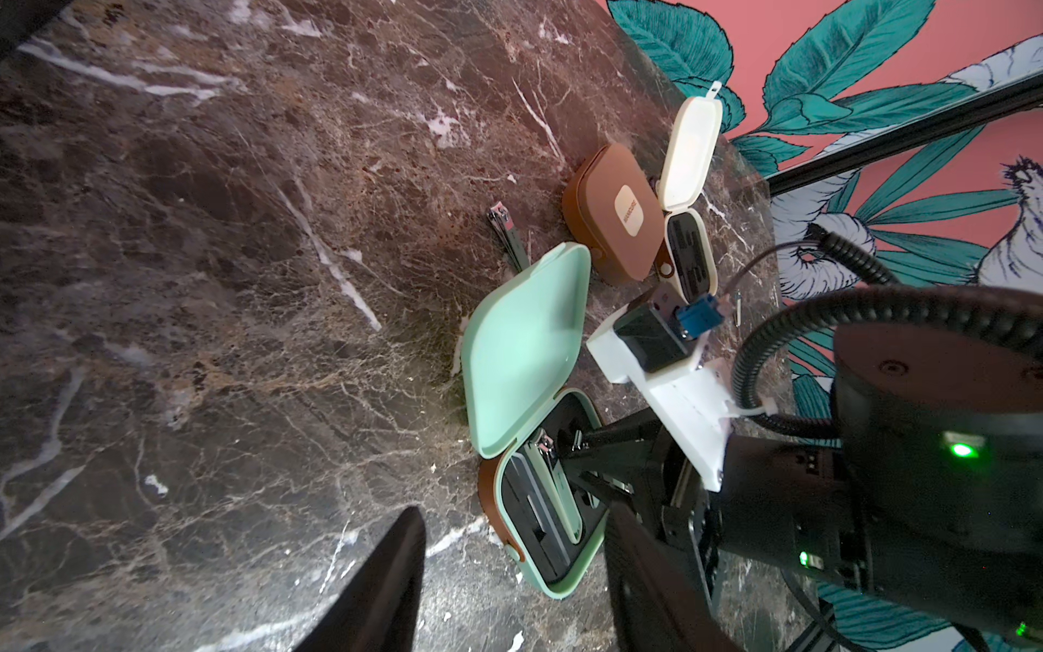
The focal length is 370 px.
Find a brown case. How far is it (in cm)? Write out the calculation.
Position in the image: (610, 205)
Edge pixels: (583, 164), (650, 270)
Span in pixels = √((650 − 583)² + (270 − 164)²) = 125 px
Physical span ≈ 11.4 cm
Depth = focal length × physical span ÷ span in pixels = 370 × 11.4 ÷ 125 = 33.7 cm
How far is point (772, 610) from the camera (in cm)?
47.6
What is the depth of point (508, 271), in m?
0.278
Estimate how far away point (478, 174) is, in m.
0.273
